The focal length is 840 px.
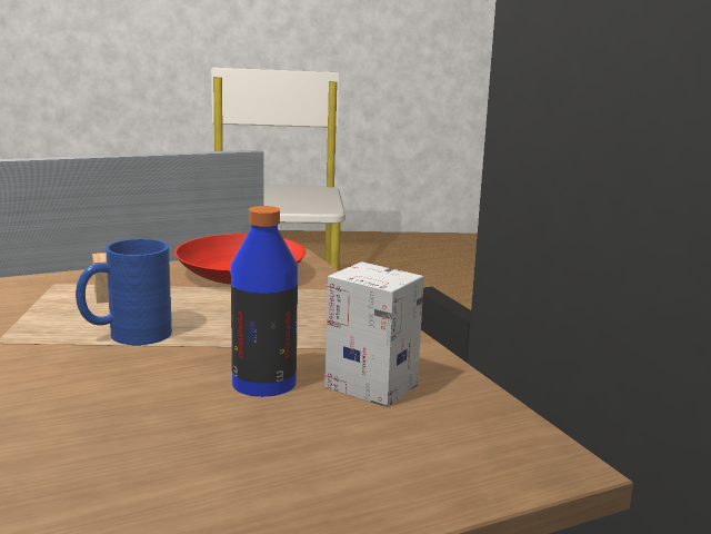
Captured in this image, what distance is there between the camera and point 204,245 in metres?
1.241

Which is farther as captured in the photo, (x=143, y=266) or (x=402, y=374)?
(x=143, y=266)

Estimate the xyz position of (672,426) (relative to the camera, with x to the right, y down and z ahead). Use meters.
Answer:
(0.425, 0.214, 1.101)

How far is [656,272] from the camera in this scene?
110.1cm

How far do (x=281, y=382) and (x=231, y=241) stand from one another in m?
0.463

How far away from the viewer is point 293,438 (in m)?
0.760

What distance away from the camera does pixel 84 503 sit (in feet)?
2.157

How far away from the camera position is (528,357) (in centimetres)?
138.6

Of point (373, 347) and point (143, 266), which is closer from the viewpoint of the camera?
point (373, 347)

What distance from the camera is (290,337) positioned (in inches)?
32.87

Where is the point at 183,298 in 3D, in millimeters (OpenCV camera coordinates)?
(-223, 41, 1099)

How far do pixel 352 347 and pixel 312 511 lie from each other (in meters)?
0.209

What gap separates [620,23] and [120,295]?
0.738 meters

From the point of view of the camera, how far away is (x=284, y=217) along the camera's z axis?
8.318 feet

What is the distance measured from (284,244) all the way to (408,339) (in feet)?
0.507

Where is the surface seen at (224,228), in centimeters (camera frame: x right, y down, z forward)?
(-23.7, -7.0, 153.2)

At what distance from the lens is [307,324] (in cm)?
102.6

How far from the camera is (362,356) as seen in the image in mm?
824

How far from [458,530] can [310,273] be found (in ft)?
2.078

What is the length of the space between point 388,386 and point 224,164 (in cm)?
79.0
